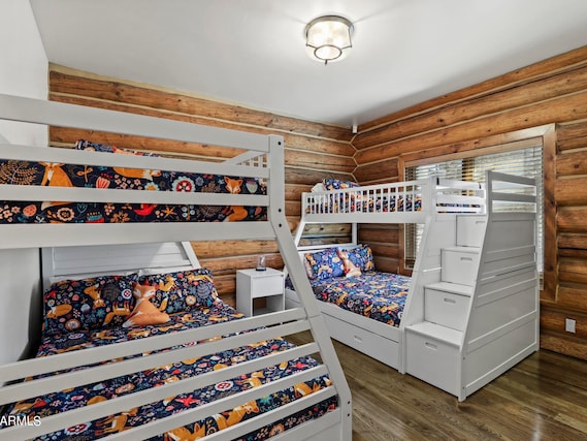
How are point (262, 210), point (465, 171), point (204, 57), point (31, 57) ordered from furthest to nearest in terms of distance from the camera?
1. point (465, 171)
2. point (204, 57)
3. point (31, 57)
4. point (262, 210)

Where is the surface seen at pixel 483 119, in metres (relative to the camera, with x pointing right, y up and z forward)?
(1.91, 1.02, 3.22)

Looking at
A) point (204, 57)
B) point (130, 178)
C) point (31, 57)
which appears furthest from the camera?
point (204, 57)

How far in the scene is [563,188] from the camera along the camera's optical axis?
2.69m

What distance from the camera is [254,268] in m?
3.83

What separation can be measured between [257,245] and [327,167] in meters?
1.50

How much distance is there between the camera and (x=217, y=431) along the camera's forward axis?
3.92 ft

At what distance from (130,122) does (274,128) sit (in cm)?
306

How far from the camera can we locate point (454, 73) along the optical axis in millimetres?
3016

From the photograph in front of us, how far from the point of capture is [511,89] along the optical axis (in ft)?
9.86

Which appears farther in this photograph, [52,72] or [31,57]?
[52,72]

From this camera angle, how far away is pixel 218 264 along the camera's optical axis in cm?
357

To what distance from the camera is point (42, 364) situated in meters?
0.92

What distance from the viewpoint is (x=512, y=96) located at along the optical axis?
3.00 m

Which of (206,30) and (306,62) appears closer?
(206,30)

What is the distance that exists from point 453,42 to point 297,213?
242 cm

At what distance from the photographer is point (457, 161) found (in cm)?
354

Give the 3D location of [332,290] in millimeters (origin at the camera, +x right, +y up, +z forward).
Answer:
(395, -705, 3224)

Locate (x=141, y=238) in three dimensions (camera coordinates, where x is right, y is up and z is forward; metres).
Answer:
(-0.52, -0.06, 1.10)

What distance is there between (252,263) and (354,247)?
4.64 feet

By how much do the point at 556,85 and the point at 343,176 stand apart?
98.2 inches

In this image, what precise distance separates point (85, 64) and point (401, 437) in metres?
3.70
